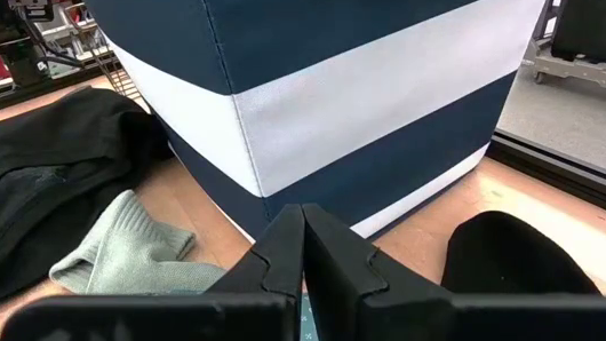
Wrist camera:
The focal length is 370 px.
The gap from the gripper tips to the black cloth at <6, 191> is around 33 cm.
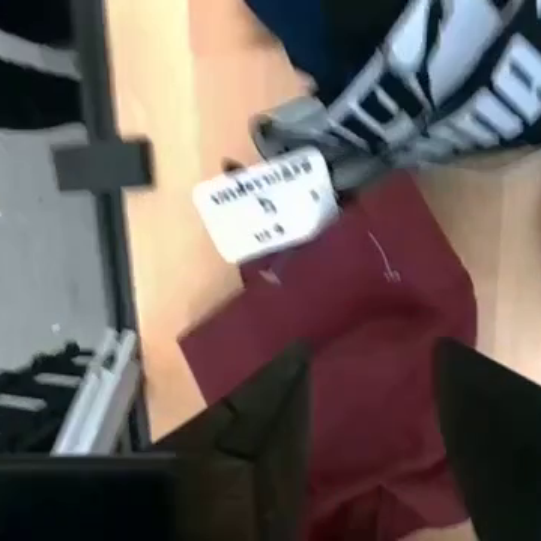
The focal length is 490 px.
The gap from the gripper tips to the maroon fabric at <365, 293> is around 9 cm.
